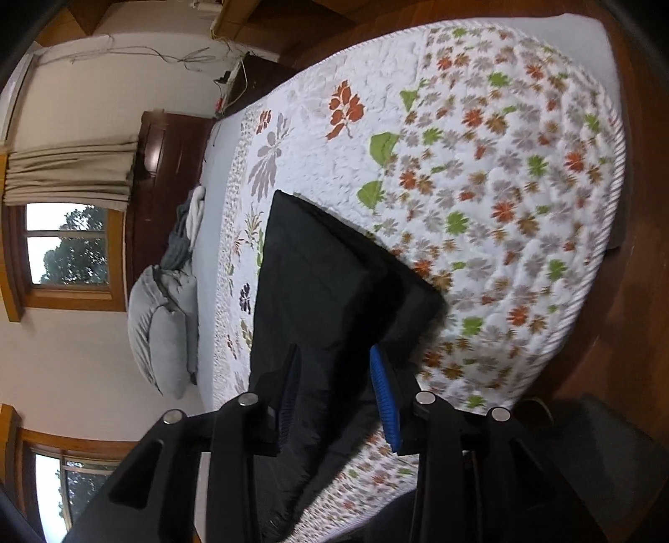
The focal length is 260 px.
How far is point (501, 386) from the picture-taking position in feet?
0.42

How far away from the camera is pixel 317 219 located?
0.22 m

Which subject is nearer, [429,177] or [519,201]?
[519,201]

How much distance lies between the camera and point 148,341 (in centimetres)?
124.6

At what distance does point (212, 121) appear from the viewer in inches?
57.07

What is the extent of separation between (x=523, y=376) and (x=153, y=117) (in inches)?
89.46

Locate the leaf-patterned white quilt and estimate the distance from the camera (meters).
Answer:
(502, 188), 0.113 meters

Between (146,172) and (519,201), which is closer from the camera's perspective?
(519,201)

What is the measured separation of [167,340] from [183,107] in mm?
1698

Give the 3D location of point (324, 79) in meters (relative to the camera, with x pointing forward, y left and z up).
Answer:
(0.258, 0.013, 0.269)

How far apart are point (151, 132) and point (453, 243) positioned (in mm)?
2165

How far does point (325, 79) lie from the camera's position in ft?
0.84

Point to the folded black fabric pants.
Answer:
(330, 293)

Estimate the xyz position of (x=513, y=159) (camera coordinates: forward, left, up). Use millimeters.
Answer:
(104, -99, 69)

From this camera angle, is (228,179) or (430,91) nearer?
(430,91)

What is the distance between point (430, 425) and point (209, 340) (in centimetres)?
118.7

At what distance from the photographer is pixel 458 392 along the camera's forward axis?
15.0 cm

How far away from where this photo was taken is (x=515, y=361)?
12.1 cm

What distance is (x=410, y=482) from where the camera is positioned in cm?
17.7
